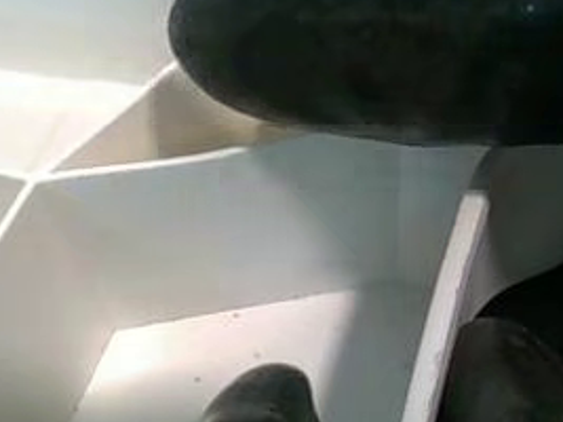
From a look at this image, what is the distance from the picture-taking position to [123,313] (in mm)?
146

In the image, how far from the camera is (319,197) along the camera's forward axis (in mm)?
108

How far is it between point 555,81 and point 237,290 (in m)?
0.076

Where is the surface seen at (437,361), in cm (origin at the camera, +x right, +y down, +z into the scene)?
(1.6, 1.5, 8.7)

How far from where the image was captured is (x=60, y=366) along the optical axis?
13.4 cm

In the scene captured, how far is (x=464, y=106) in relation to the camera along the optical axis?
8.0 cm

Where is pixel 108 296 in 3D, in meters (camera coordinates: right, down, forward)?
(-0.029, 0.014, 0.143)

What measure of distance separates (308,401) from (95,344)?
2.40 inches

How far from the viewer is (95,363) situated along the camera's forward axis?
144 millimetres

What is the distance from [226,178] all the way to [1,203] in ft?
0.133

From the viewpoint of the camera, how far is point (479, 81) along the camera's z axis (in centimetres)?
7.7

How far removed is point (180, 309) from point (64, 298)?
2.0 centimetres

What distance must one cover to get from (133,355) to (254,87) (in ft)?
0.221

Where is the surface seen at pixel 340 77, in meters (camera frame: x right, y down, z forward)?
(0.006, -0.013, 0.085)

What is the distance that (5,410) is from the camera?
12.2 centimetres

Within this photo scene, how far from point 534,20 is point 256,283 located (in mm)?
73

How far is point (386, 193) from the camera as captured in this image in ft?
0.347

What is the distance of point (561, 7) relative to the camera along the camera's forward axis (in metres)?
0.071
